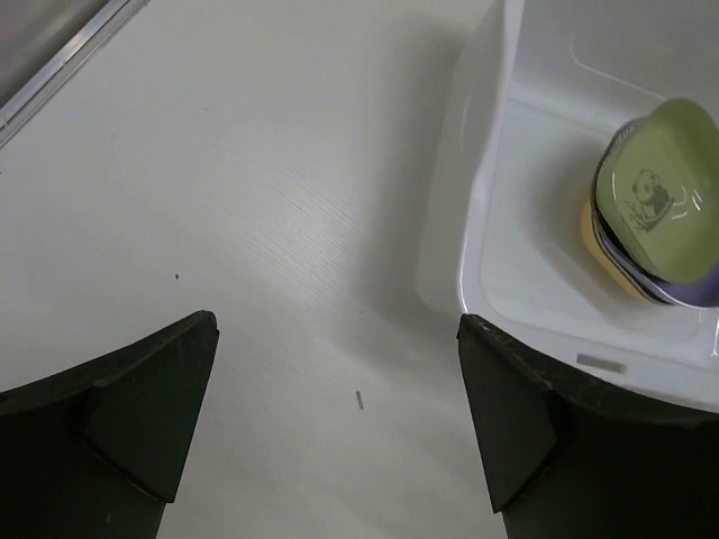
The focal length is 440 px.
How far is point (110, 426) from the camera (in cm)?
8.7
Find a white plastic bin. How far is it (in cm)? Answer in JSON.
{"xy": [553, 73], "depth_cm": 43.7}
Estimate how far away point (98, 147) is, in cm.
35.2
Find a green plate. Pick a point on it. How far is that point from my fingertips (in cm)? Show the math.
Where the fingertips would meet: pixel (335, 323), depth ~ 14.9 cm
Green plate: pixel (657, 179), depth ~ 39.9 cm
Forward = object depth - fingertip depth = 39.9 - 14.9 = 25.0 cm
Right of the fingertips ~ 28.6 cm
Down from the fingertips ~ -10.3 cm
Straight-line distance = sqrt(forward**2 + right**2 + down**2) = sqrt(25.0**2 + 28.6**2 + (-10.3)**2) = 39.4 cm
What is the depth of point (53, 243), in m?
0.34
